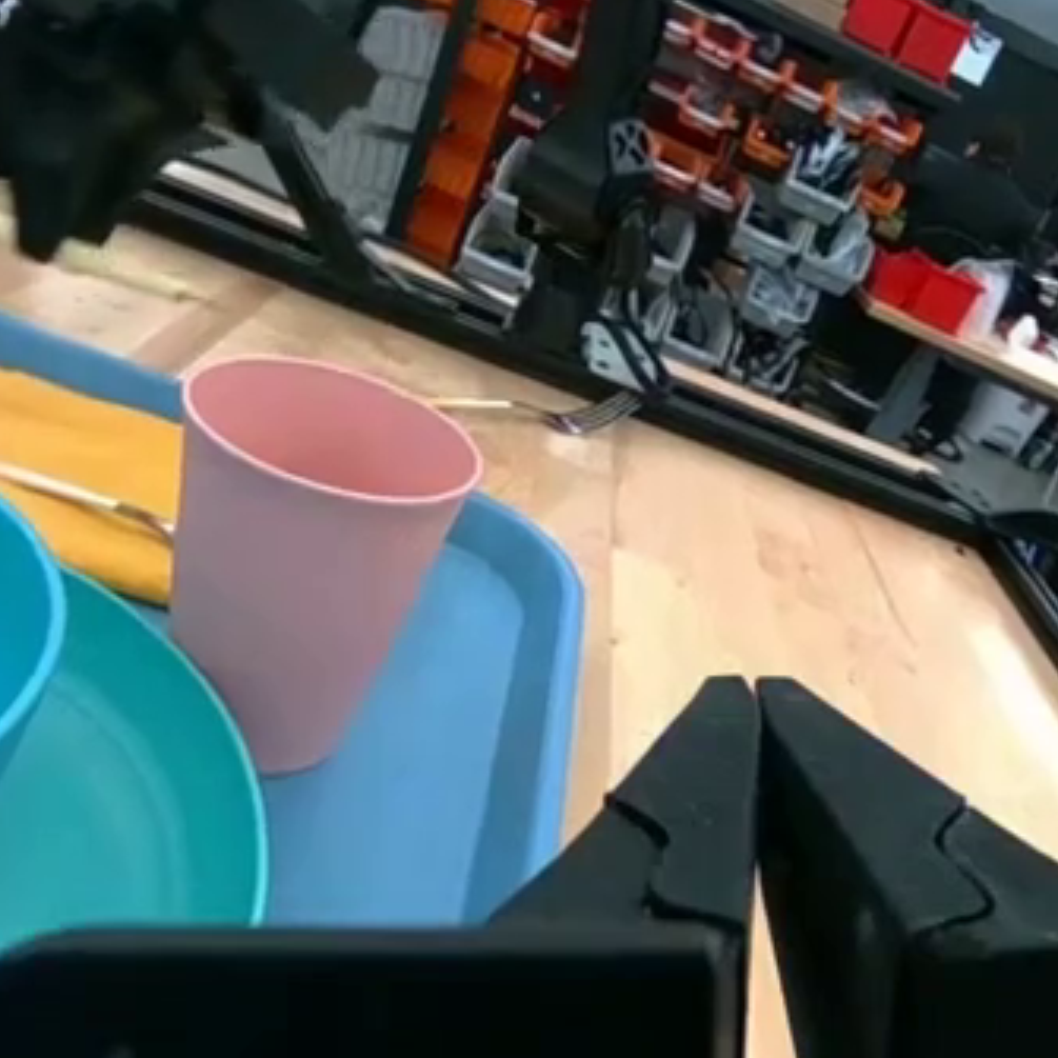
**Let's figure out how wide the cup at <330, 563> is.**
About 6.6cm

**Pick the farther one: the yellow napkin at <4, 415> or the cup at <330, 563>.**
The yellow napkin

**From the image, estimate how long the cup at <330, 563> really is.**
About 9.5cm

**Need depth of the fork at <589, 421> from the camera.**
About 67.5cm

